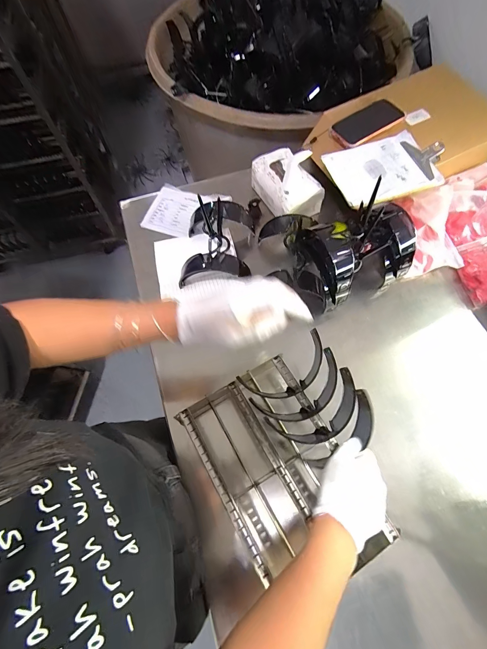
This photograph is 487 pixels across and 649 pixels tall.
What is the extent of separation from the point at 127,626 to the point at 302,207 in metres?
0.681

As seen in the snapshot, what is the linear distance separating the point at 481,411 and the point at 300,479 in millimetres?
361

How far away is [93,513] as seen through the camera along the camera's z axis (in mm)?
235

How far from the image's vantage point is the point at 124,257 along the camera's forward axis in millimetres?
1691

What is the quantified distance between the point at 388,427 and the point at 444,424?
95 millimetres

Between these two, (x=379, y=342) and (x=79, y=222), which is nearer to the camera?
(x=379, y=342)

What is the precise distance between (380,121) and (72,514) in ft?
3.008

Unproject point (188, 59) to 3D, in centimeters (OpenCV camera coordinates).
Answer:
(-19.5, -93.4, 109.3)

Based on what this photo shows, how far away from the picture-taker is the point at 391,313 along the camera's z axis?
2.080ft

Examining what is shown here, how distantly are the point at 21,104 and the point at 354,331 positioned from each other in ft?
4.378

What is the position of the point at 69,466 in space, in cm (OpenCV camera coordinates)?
(-13.5, 11.1, 23.8)

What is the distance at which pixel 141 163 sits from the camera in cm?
185.0

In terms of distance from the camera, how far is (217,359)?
26.56 inches

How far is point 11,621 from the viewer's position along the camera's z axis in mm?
159

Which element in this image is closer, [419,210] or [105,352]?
[105,352]

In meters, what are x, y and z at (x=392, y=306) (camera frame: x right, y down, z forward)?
(0.310, -0.037, 0.640)

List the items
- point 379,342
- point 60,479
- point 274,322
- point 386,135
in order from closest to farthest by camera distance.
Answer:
point 60,479, point 274,322, point 379,342, point 386,135

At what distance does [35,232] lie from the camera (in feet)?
4.875

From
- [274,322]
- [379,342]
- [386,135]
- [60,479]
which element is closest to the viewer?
[60,479]

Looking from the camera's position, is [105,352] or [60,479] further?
[105,352]

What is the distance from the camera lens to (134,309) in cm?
38.0

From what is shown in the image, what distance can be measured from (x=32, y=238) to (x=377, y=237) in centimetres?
160.7

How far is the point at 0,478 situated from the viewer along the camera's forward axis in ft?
0.633
